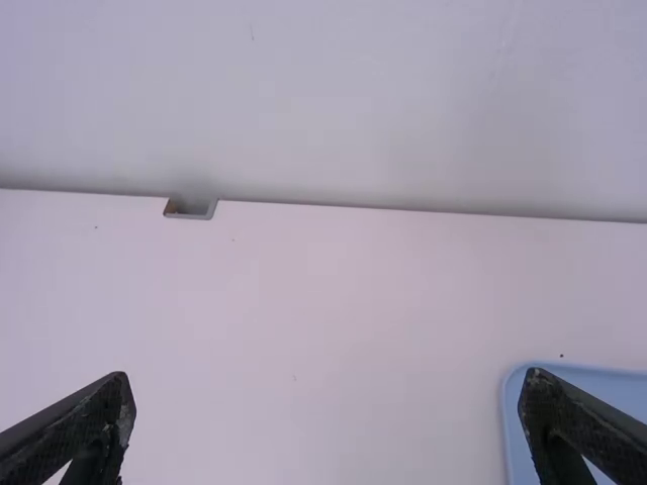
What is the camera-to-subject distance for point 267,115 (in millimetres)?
411

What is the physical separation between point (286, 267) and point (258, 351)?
0.097 meters

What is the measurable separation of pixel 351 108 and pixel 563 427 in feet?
1.179

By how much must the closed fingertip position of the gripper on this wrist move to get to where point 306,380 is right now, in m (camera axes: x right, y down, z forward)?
(-0.017, 0.089, 0.273)

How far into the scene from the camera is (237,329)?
399 millimetres

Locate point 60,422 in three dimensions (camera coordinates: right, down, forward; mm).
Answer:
(-47, 31, 70)

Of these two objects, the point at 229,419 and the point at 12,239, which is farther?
the point at 12,239

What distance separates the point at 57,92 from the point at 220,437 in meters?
0.391

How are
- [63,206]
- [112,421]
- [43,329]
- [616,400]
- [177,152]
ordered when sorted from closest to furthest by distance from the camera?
[112,421]
[616,400]
[43,329]
[177,152]
[63,206]

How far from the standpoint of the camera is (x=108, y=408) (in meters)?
0.085

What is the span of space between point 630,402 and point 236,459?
0.341 meters

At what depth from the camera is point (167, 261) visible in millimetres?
451

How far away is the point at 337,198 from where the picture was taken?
50.3cm

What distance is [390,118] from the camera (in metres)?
0.395

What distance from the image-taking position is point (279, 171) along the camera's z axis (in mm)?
476

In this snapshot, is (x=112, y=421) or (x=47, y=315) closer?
(x=112, y=421)

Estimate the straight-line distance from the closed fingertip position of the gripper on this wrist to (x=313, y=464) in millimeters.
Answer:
277

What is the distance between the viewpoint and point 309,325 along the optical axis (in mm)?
398

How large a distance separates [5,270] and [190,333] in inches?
9.84

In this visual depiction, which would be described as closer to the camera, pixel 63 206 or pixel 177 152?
pixel 177 152

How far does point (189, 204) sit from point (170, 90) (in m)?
0.169

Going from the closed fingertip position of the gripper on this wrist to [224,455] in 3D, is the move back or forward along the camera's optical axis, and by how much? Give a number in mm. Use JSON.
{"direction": "forward", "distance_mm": 242}

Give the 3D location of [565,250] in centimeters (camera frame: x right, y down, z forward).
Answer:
(26.1, 0.3, 42.7)

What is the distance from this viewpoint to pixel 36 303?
0.429 meters

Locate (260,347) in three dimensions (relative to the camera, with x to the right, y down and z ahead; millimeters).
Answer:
(-63, 98, 388)

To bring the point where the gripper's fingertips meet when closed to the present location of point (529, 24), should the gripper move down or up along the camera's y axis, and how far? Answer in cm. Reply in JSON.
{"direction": "up", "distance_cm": 20.9}

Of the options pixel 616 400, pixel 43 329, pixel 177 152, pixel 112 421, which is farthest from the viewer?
pixel 177 152
